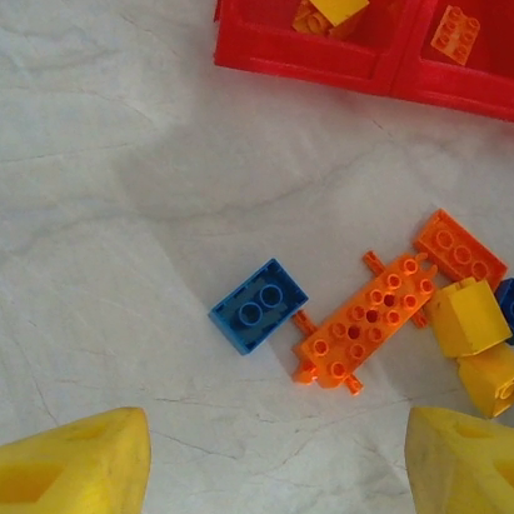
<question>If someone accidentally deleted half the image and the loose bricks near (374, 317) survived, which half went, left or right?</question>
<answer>Left</answer>
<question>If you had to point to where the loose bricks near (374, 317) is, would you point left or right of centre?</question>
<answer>Right</answer>
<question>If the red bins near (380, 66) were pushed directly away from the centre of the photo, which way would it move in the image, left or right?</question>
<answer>Right</answer>
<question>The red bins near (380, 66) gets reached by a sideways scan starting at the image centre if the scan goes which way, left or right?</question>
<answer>Right</answer>
